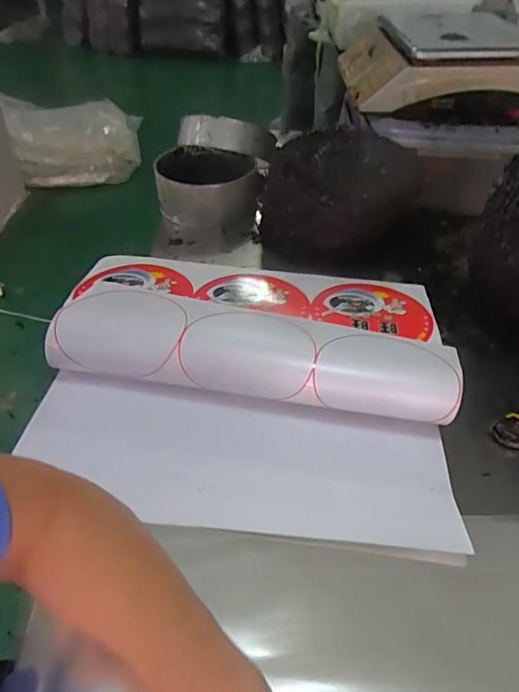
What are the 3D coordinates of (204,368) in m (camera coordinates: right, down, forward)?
(-0.061, 0.025, 0.544)

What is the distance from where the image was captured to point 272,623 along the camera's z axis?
1.285 feet

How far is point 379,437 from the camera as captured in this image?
0.527 meters

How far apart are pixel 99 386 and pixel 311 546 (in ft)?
0.993

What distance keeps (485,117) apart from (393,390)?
621 mm

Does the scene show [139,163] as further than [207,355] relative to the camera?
Yes

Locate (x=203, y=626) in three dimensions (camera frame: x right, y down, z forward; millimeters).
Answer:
(-34, 168, 297)

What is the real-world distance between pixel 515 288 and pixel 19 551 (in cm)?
59.6

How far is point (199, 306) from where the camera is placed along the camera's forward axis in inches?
23.94

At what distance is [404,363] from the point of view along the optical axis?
1.733 feet

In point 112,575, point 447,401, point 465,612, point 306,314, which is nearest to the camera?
point 112,575

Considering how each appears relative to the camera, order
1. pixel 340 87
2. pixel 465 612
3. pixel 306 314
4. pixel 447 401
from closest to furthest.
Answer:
pixel 465 612 → pixel 447 401 → pixel 306 314 → pixel 340 87

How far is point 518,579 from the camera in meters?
0.406

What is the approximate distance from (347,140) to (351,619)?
0.686 m

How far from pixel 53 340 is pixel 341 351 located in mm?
334

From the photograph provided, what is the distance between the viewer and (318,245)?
0.738 meters

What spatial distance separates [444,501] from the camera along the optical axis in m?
0.487

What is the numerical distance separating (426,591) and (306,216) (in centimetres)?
49.2

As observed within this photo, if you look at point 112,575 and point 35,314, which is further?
point 35,314

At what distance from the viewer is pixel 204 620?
0.977 ft

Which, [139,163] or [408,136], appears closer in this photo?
[408,136]

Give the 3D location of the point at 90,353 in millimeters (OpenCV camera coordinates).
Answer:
(-197, 8, 569)

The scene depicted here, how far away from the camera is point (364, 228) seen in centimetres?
70.9
